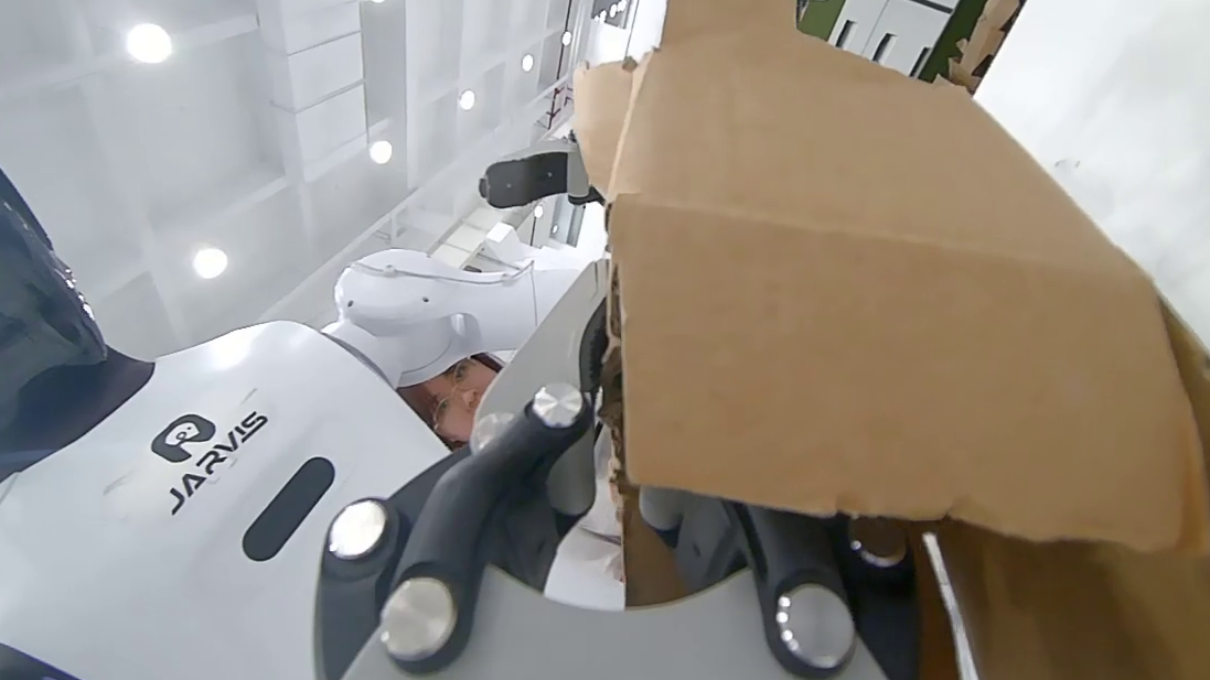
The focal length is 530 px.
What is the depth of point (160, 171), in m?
3.31
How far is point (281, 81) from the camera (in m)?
3.82
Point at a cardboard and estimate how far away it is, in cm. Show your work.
Location: (899, 326)
Endpoints: (610, 229), (1153, 292)
Apparent size = √((1153 - 610)² + (292 - 229)²) = 547 px
Actual size ≈ 7.3 cm
Depth = focal length × actual size / apparent size = 530 × 7.3 / 547 = 7.1 cm
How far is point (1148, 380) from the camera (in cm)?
6.0
